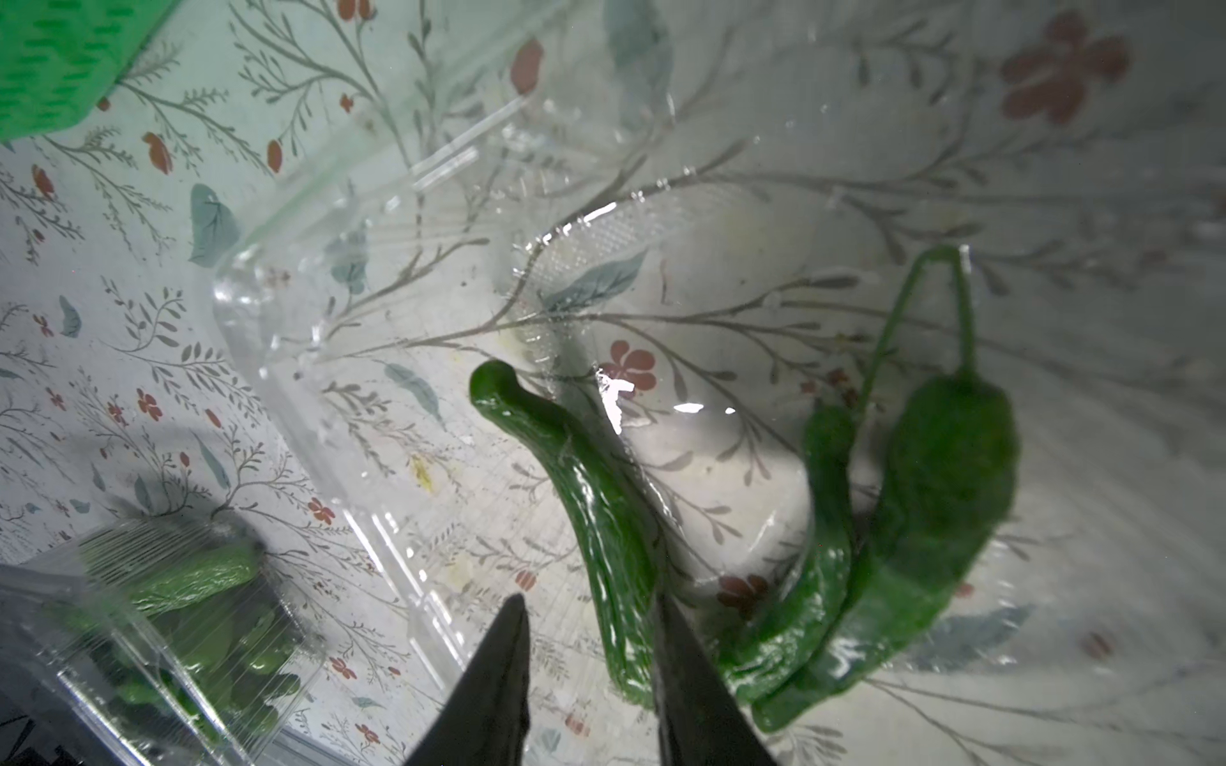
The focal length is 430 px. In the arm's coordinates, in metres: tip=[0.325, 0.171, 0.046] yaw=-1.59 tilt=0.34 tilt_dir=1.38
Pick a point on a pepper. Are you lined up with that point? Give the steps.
Pepper: at (606, 506)
Where the gripper would land: (624, 546)
Gap right in the picture: about -0.005 m
Gap up in the picture: about 0.011 m
Picture right, in the arm's axes = (cos(yaw), sin(yaw)) = (cos(-1.59), sin(-1.59)) = (-0.019, -1.000)
Picture up, in the arm's axes = (-sin(yaw), cos(yaw)) = (1.000, -0.019)
Move = gap right * picture right + gap up * picture up = -0.005 * (-0.019, -1.000) + 0.011 * (1.000, -0.019) = (0.011, 0.005) m
Target = tip + move = (0.325, 0.171) + (0.011, 0.005) = (0.336, 0.176) m
Length of the move = sqrt(0.011^2 + 0.005^2) = 0.012 m
Lined up (within 0.02 m)? 0.012 < 0.02, so yes
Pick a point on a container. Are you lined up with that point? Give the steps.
Container: at (653, 195)
Where the gripper would land: (624, 546)
Gap right in the picture: about -0.001 m
Gap up in the picture: about 0.081 m
Picture right, in the arm's axes = (cos(yaw), sin(yaw)) = (cos(-1.59), sin(-1.59)) = (-0.019, -1.000)
Picture up, in the arm's axes = (-sin(yaw), cos(yaw)) = (1.000, -0.019)
Move = gap right * picture right + gap up * picture up = -0.001 * (-0.019, -1.000) + 0.081 * (1.000, -0.019) = (0.081, -0.001) m
Target = tip + move = (0.325, 0.171) + (0.081, -0.001) = (0.406, 0.170) m
Length of the move = sqrt(0.081^2 + (-0.001)^2) = 0.081 m
Lined up (within 0.02 m)? 0.081 >= 0.02, so no
